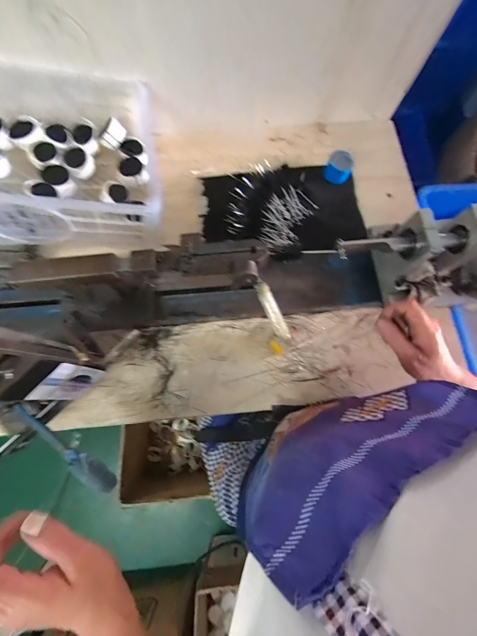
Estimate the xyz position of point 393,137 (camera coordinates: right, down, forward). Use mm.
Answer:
(333, -386, 561)

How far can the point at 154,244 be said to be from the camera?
1.666ft

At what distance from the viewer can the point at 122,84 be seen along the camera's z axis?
47.2 cm

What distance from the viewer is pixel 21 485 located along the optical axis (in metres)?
1.195

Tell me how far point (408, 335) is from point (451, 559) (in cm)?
22.2

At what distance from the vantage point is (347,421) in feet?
0.892

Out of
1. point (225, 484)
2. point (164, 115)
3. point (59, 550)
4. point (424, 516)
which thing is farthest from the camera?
point (164, 115)

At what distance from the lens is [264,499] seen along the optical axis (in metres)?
0.234

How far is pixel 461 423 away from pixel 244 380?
0.296 meters

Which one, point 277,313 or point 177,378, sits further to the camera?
point 177,378

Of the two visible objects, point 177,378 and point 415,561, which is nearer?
point 415,561

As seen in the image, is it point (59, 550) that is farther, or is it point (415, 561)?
point (59, 550)

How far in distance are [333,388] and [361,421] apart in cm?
19.0

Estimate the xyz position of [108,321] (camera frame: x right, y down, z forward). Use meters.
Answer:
(-0.218, 0.007, 0.440)

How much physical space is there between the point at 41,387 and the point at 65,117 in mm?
526

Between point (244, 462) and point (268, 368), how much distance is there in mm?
160

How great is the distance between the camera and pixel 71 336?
0.349 m

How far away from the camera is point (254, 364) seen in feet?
1.522

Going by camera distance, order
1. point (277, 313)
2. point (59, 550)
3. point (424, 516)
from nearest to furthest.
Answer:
point (424, 516) → point (59, 550) → point (277, 313)

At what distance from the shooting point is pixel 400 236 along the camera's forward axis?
0.356 m

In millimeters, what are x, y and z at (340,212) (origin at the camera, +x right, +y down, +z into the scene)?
(211, -218, 539)

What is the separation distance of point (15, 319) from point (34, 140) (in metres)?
0.338

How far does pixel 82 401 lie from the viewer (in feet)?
1.449
